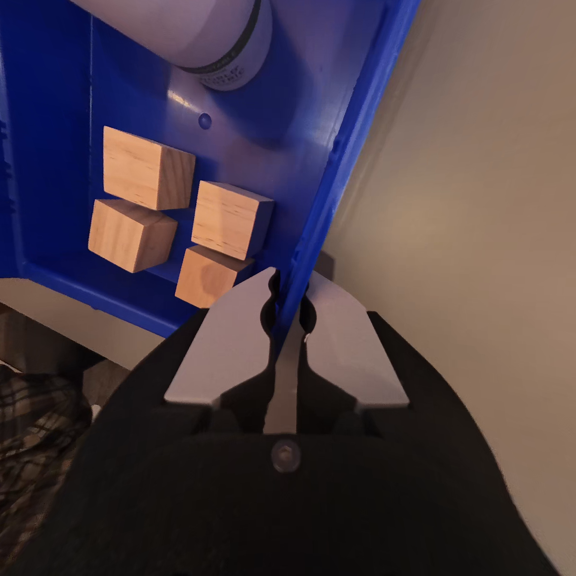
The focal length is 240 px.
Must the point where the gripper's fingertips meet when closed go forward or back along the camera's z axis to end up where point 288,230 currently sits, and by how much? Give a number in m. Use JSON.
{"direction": "forward", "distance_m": 0.029}

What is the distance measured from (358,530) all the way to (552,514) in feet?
1.103

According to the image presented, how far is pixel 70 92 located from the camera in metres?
0.163

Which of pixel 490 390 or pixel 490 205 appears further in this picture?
pixel 490 390

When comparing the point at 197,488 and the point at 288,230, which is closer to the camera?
the point at 197,488

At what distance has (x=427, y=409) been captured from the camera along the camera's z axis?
6.2 centimetres

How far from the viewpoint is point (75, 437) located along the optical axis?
35.6 centimetres

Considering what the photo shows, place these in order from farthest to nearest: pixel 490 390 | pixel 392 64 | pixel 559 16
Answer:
pixel 490 390
pixel 559 16
pixel 392 64

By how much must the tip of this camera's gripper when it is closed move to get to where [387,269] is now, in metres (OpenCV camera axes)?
(0.074, -0.005, 0.036)

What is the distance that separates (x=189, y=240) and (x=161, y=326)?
0.071m

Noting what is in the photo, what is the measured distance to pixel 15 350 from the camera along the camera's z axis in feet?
4.992

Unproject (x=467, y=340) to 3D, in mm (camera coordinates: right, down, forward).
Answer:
(137, 41, 185)

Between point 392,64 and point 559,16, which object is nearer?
point 392,64

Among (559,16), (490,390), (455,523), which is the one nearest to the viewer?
(455,523)

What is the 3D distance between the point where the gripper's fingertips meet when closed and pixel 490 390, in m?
0.193

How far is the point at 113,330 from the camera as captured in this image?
0.837 ft

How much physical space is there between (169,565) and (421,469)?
0.046 meters

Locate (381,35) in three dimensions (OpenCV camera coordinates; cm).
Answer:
(3.0, -8.1, 7.8)

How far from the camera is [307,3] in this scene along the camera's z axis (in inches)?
5.25

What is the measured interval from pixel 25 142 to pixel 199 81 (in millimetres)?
118

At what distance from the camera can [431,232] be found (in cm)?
16.6

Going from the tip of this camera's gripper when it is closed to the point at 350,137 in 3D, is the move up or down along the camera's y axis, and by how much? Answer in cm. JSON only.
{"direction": "up", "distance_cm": 3.9}

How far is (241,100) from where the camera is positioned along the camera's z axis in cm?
15.4

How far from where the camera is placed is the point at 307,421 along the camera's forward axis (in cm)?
23.1

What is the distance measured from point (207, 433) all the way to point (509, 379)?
0.772ft

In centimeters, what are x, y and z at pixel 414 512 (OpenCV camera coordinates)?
(2.2, 3.9, 4.2)

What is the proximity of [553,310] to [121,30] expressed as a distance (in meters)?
0.286
